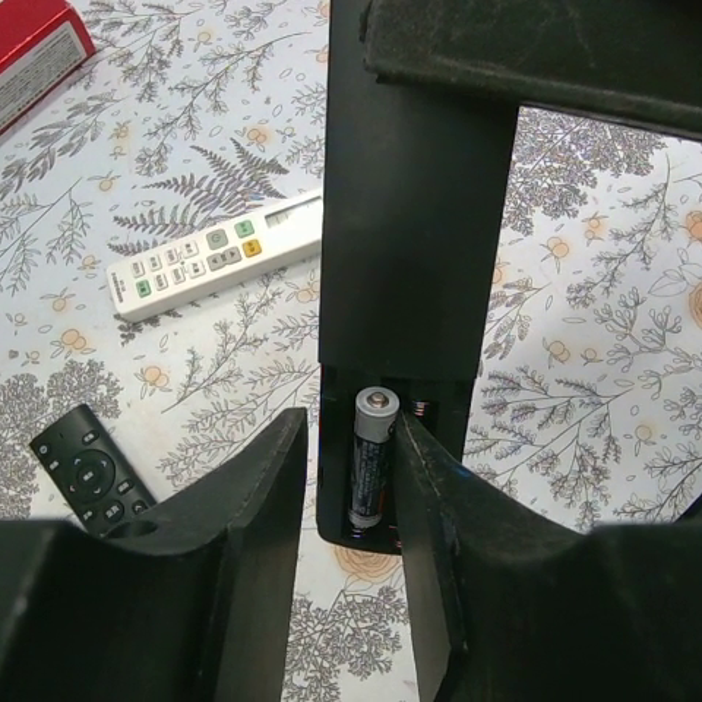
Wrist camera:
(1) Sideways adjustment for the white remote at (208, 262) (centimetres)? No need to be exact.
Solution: 9 left
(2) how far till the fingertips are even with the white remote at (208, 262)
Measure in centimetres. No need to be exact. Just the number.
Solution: 18
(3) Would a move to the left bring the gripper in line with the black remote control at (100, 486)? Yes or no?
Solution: yes
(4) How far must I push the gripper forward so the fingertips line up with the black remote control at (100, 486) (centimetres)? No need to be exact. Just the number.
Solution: 7
